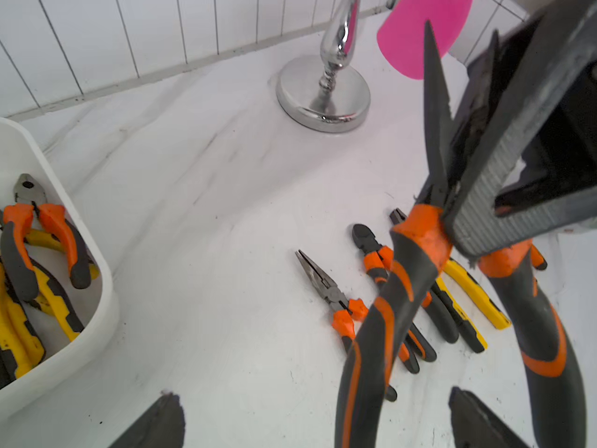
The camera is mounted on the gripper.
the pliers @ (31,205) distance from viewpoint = 11.6 in
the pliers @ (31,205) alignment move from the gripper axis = left: 10.2 in, down: 1.1 in
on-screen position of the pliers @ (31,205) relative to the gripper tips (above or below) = above
